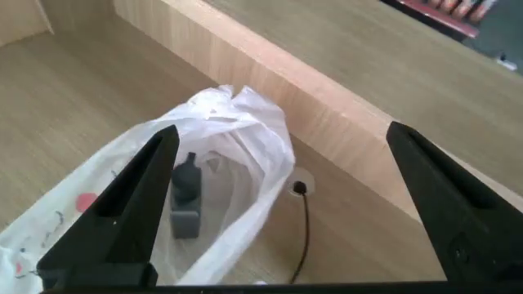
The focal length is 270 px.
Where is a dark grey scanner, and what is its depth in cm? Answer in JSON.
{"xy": [185, 175], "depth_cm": 29.4}
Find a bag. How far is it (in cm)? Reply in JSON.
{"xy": [233, 131], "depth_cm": 37.2}
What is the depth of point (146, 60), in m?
0.54
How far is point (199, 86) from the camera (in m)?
0.53
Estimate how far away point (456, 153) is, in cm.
19.6
